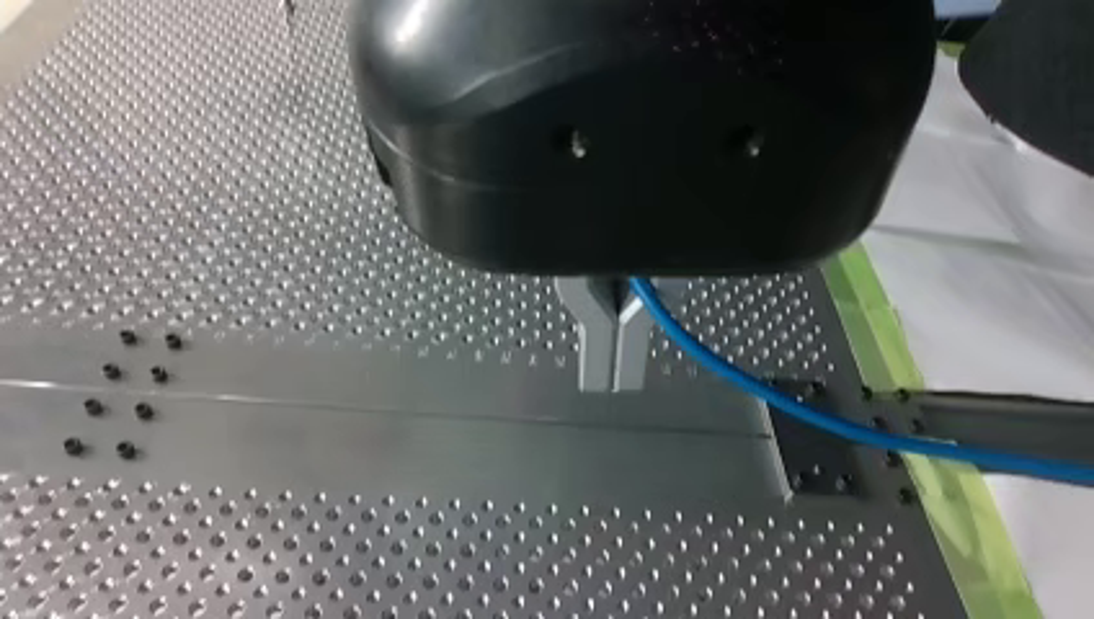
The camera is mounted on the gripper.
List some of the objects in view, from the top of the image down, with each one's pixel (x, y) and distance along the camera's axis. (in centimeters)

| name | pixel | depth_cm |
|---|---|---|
| black metal bracket | [816, 462] | 53.6 |
| green tape | [971, 535] | 51.6 |

